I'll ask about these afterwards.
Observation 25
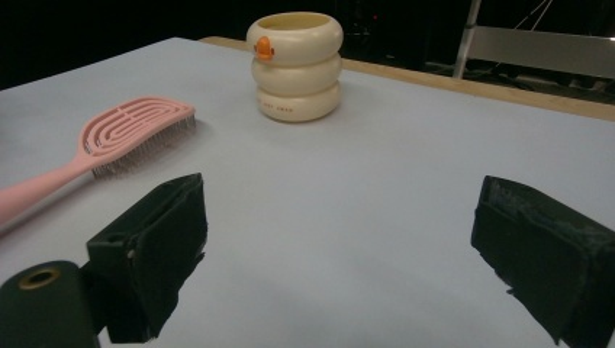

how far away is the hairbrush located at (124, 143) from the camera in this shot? Around 11.1 inches.
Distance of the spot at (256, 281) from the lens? That's 7.9 inches.
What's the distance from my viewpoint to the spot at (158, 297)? 2.7 inches, roughly.
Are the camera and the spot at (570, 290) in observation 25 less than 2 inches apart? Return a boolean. False
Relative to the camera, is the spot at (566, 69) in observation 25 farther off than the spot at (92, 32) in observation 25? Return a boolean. True
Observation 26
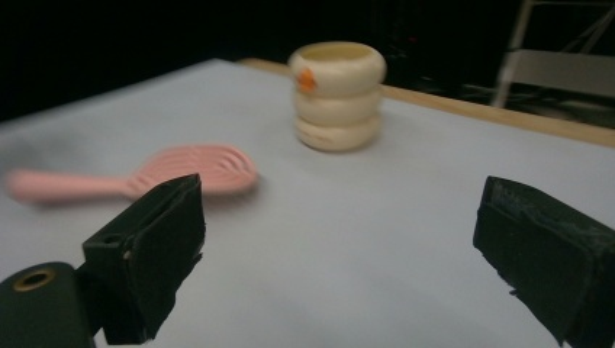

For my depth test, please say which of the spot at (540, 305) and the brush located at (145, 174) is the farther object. The brush located at (145, 174).
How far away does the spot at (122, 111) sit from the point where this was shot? It's roughly 19.6 inches from the lens.
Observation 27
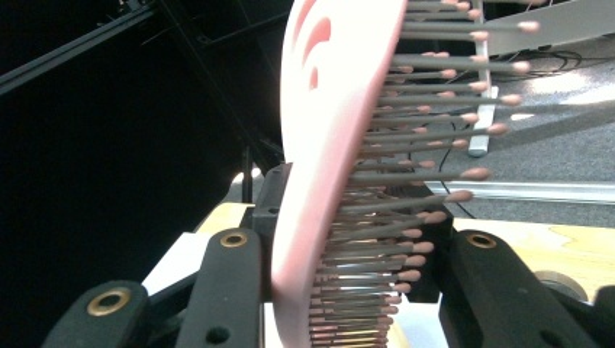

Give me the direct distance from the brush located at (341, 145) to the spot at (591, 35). roughly 63.2 inches
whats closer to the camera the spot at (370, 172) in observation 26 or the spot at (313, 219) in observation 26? The spot at (313, 219) in observation 26.
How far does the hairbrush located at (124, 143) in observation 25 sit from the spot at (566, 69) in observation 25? It's about 67.5 inches.
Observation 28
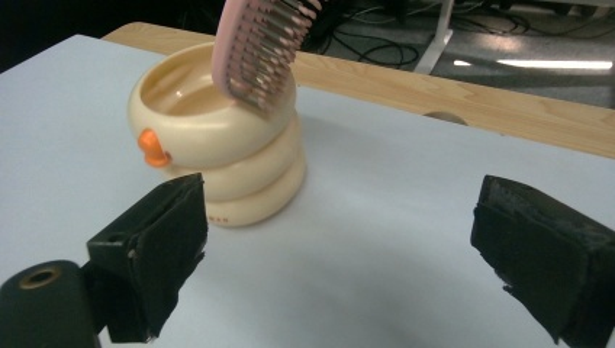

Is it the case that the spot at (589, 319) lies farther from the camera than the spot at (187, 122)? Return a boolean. False
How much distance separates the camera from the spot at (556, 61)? It's about 52.5 inches away.
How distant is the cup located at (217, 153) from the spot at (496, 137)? They're about 9.2 inches apart.
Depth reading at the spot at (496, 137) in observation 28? 10.6 inches or so.
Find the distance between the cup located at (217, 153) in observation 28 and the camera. I'd say 6.7 inches.
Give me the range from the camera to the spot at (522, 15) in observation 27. Around 47.6 inches.
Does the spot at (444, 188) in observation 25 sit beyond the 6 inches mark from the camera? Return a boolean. True
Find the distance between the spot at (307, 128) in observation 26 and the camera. Its depth is about 13.7 inches.
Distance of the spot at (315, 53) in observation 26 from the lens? I'd say 14.5 inches.
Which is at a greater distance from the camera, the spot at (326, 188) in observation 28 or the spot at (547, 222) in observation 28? Farther: the spot at (326, 188) in observation 28
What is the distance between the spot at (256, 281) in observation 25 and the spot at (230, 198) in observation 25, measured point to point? My estimate is 3.4 inches.
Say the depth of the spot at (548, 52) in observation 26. About 53.1 inches.
